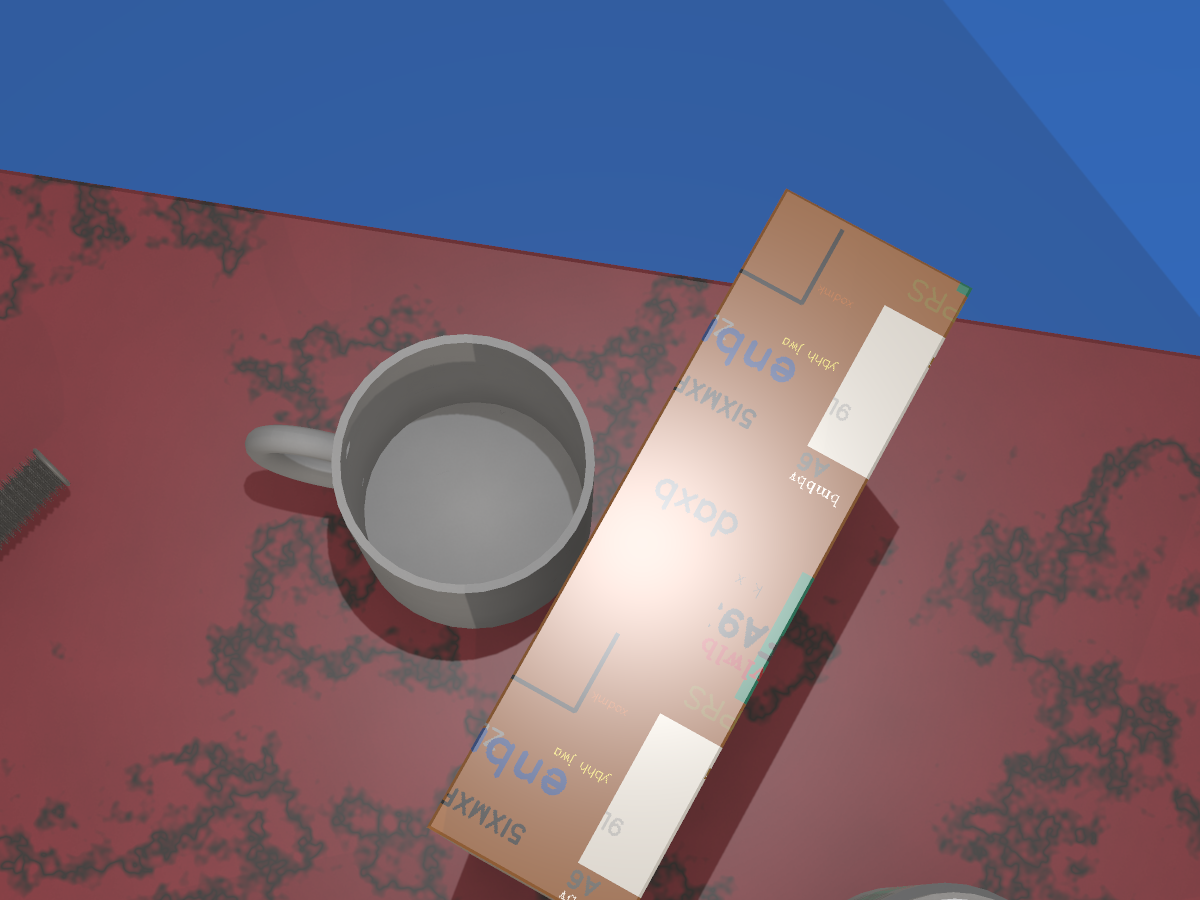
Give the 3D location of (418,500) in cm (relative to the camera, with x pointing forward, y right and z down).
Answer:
(96.7, -6.9, 1.9)

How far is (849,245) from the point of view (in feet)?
2.274

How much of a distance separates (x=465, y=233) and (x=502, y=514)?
72.5 cm

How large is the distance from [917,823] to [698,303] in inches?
8.46

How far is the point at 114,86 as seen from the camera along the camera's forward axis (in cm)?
168.5

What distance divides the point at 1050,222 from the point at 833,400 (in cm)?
102.7

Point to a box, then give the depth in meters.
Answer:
(700, 559), 0.677 meters

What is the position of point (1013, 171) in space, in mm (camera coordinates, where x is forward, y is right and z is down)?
(1682, 273, -184)

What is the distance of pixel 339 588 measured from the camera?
96.5cm

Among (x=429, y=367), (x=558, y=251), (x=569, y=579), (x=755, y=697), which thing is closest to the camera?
(x=569, y=579)

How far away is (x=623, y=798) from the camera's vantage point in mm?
665

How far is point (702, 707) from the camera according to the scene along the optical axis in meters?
0.670

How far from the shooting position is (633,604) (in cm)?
67.5

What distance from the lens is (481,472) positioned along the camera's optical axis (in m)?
0.969

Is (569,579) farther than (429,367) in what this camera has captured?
No

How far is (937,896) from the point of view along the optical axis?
80.3 cm

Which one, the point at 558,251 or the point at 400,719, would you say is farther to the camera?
the point at 558,251

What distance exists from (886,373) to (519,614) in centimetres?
29.5
